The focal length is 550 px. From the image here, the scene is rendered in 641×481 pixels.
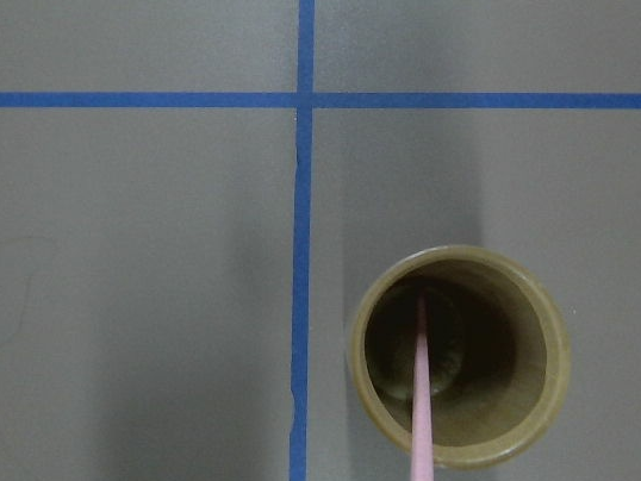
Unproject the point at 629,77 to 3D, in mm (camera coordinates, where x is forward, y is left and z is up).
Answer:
(348, -194, 102)

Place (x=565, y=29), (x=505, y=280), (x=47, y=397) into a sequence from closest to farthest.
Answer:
(x=505, y=280) < (x=47, y=397) < (x=565, y=29)

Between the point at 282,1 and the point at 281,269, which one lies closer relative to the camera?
the point at 281,269

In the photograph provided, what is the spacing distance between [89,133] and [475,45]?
0.25 m

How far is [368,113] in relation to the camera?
0.35 metres

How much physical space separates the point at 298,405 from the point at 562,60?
270 mm

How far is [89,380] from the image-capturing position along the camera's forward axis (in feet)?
1.08

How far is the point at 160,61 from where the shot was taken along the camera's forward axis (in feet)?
1.17

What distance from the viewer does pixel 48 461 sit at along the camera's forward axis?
1.061ft

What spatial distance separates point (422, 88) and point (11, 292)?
284mm

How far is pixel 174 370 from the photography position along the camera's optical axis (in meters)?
0.33

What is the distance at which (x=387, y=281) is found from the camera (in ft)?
0.68

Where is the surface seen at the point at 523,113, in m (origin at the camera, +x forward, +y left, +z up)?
(0.346, -0.127, 0.079)

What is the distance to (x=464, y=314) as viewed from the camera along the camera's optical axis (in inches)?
12.19

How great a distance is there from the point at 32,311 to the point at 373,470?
227mm

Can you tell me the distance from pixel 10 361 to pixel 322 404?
0.626 ft

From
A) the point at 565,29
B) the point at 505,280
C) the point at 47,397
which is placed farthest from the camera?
the point at 565,29

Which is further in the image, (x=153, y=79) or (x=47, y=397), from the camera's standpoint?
(x=153, y=79)

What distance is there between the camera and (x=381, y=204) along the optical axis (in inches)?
13.39

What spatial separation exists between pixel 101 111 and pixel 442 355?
258 mm

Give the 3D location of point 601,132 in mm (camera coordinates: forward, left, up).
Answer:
(343, -174, 67)

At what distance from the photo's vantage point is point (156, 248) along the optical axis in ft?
1.11
